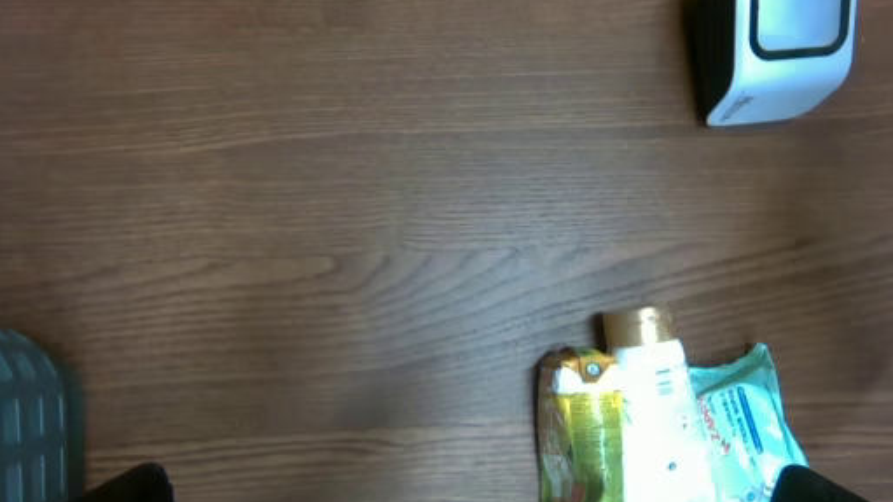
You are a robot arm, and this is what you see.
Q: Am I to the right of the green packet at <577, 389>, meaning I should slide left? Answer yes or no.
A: no
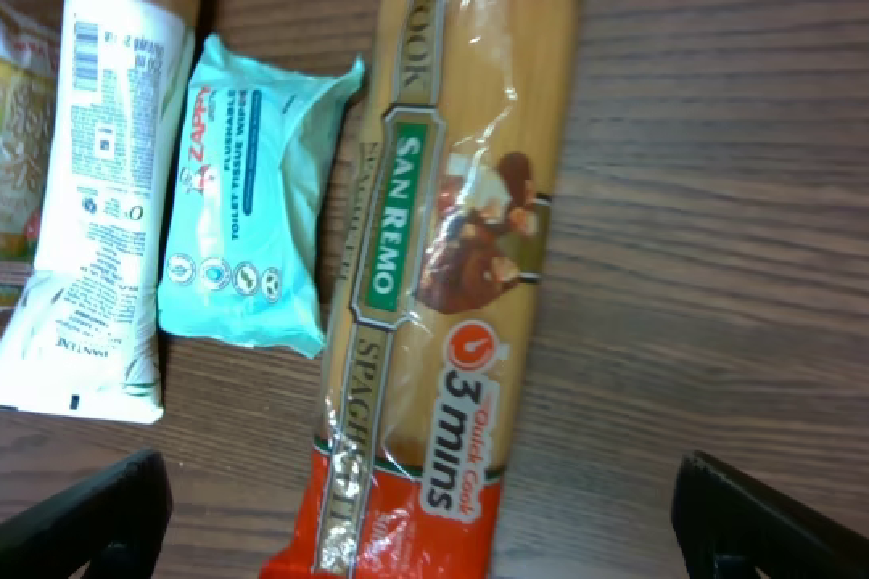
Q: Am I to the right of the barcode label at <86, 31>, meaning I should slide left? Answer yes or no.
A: yes
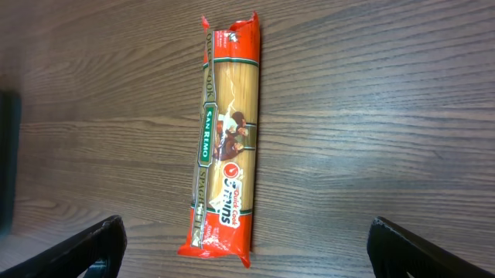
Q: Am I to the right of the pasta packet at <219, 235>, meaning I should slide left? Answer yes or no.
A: yes
